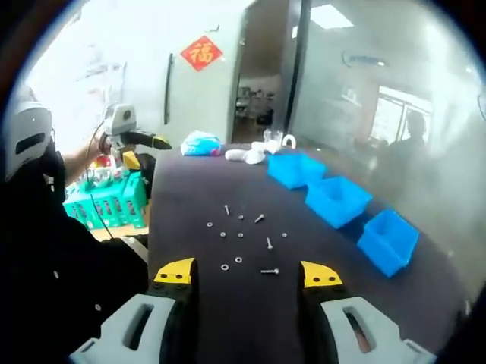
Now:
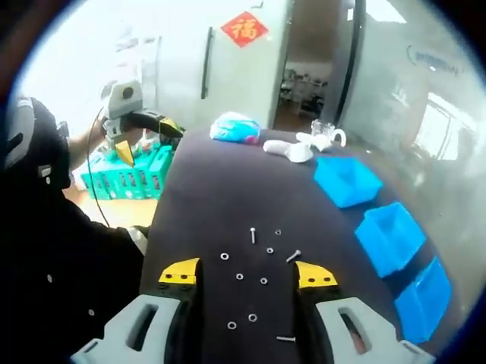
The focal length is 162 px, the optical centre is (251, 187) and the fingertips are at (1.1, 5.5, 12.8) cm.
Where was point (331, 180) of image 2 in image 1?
[281, 171]
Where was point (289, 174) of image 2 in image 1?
[248, 172]
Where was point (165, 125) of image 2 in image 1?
[158, 140]
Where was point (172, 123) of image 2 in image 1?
[163, 138]
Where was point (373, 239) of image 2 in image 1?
[322, 203]
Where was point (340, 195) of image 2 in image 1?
[289, 180]
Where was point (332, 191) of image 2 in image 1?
[282, 178]
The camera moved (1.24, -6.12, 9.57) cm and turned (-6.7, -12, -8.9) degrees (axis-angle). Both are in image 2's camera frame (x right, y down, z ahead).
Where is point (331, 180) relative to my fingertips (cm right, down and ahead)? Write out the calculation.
In image 1: (281, 171)
Lens distortion: small
With the camera's turn undone = (281, 171) rotated by (6.7, 12, 8.9) degrees = (323, 158)
Parallax in y = 158 − 180 = -22 px
Pixels from centre = 158 − 187 = -29 px
Depth = (focal length × move down − pixels from centre × move ahead) / parallax = (162 × (-6.12) − (-29) × 9.57) / (-22) = (-991.44 − (-277.53)) / (-22) = -713.91 / (-22) = 32.5 cm
Right of the camera ≈ 17.6 cm
Down from the camera ≈ -1.4 cm
From the fingertips = (right, down, depth) − fingertips = (17.6, -1.4, 32.5) − (1.1, 5.5, 12.8) = (16.5, -6.9, 19.7) cm
If I closed now, would that point be between the fingertips? no
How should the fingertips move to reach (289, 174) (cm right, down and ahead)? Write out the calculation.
In image 1: (248, 172)
Lens distortion: small
With the camera's turn undone = (248, 172) rotated by (6.7, 12, 8.9) degrees = (286, 155)
Parallax in y = 155 − 174 = -19 px
Pixels from centre = 155 − 187 = -32 px
Depth = (focal length × move down − pixels from centre × move ahead) / parallax = (162 × (-6.12) − (-32) × 9.57) / (-19) = (-991.44 − (-306.24)) / (-19) = -685.2 / (-19) = 36.1 cm
Right of the camera ≈ 8.6 cm
Down from the camera ≈ -3.0 cm
From the fingertips = (right, down, depth) − fingertips = (8.6, -3.0, 36.1) − (1.1, 5.5, 12.8) = (7.5, -8.5, 23.3) cm
If I closed now, would that point be between the fingertips? no
